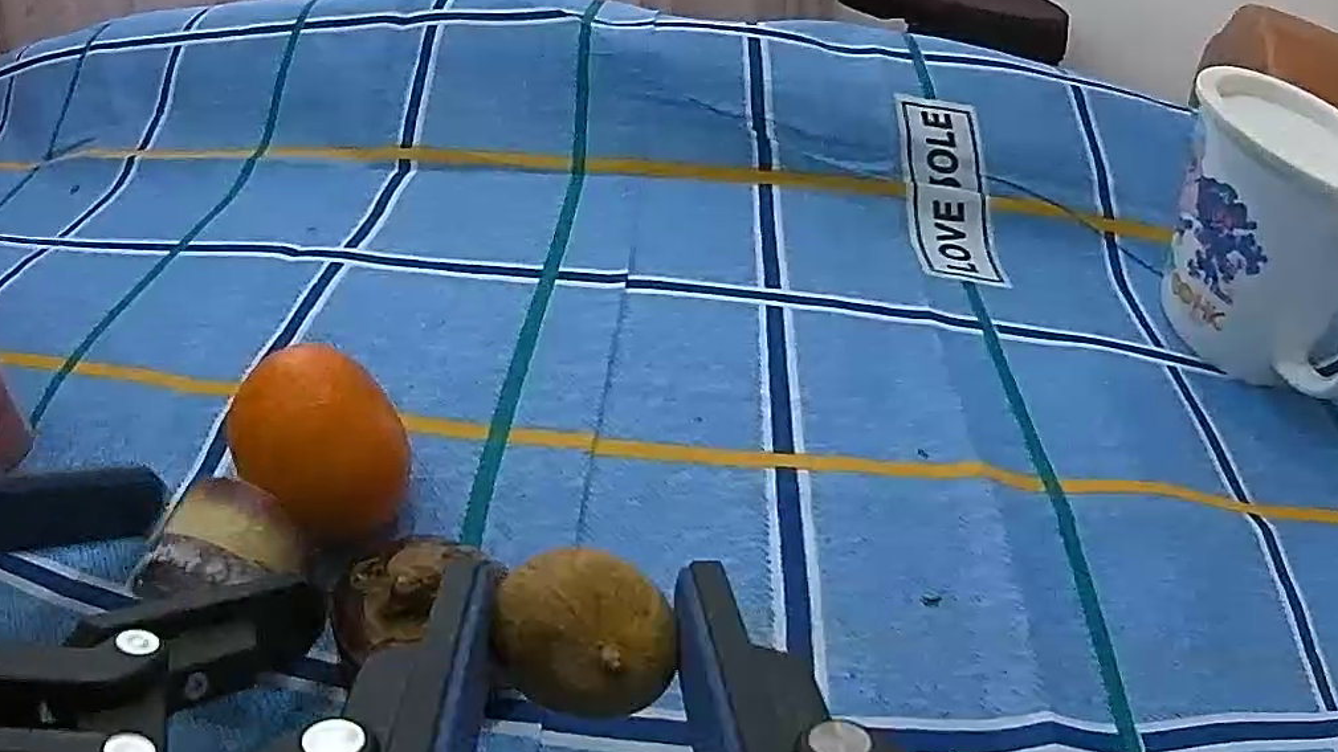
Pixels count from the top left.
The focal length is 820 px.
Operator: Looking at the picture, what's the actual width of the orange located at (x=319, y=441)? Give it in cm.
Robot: 4.5 cm
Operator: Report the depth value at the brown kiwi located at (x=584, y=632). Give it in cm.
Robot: 11.0 cm
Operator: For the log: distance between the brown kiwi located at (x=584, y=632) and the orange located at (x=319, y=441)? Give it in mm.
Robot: 81 mm
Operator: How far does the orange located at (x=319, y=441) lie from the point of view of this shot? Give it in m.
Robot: 0.165 m
